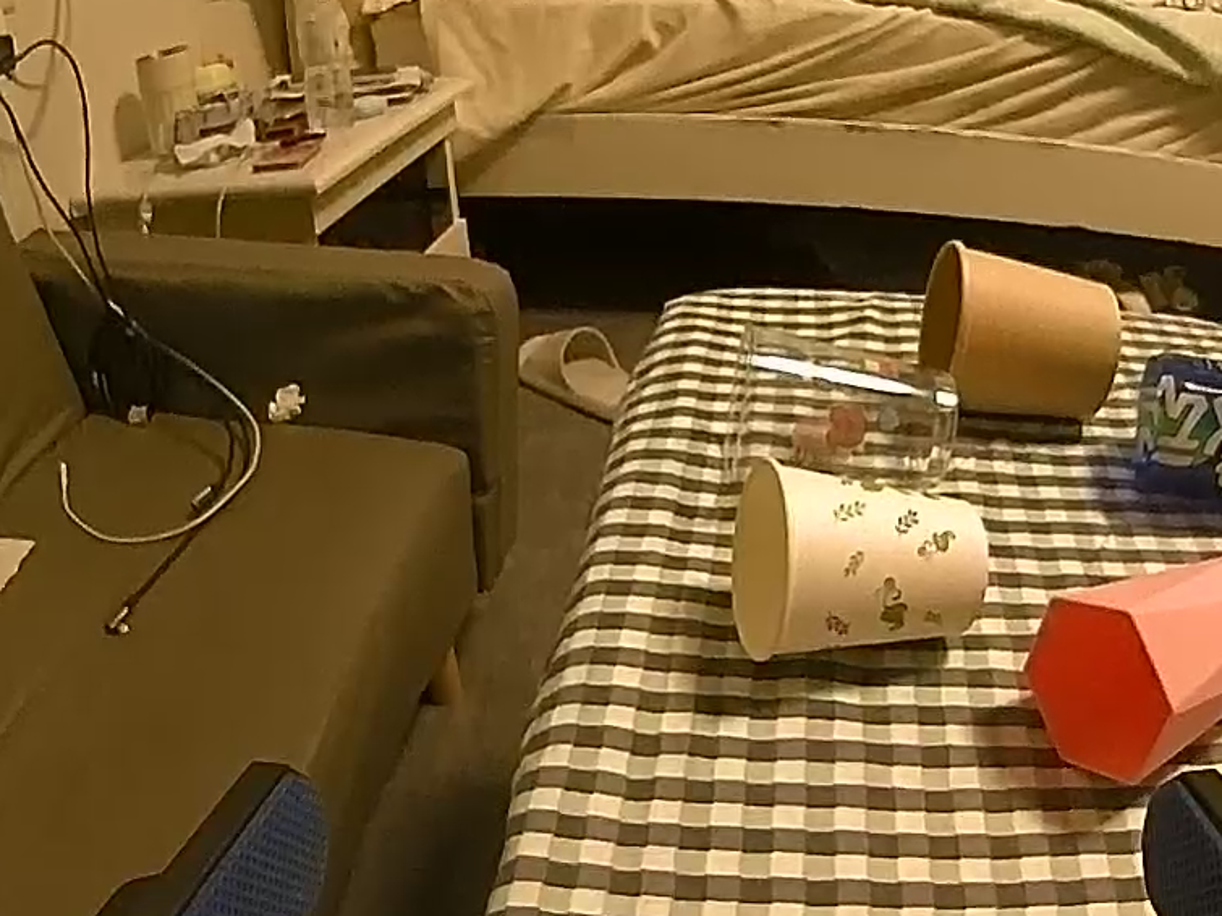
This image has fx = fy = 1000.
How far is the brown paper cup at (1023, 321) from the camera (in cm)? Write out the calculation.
Real size ~ 7.6 cm
Opposite edges: (997, 413), (1039, 267)
Apparent size = sqrt((1039 - 997)**2 + (413 - 267)**2) = 152 px
Depth = focal length * real size / apparent size = 1000 * 7.6 / 152 = 50.0 cm
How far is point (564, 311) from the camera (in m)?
1.68
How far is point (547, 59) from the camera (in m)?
1.44
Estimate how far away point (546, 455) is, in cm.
137.7
